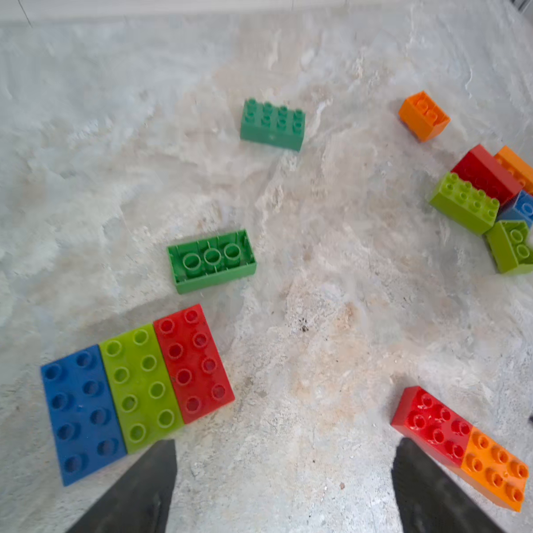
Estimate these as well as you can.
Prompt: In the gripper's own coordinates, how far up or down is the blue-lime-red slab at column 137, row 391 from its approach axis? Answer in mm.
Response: 44 mm down.

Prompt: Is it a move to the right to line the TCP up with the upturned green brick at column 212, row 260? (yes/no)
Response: No.

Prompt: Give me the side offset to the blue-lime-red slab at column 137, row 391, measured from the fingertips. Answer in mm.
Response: 85 mm to the left.

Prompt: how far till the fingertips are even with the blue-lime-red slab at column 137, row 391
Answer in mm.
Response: About 64 mm.

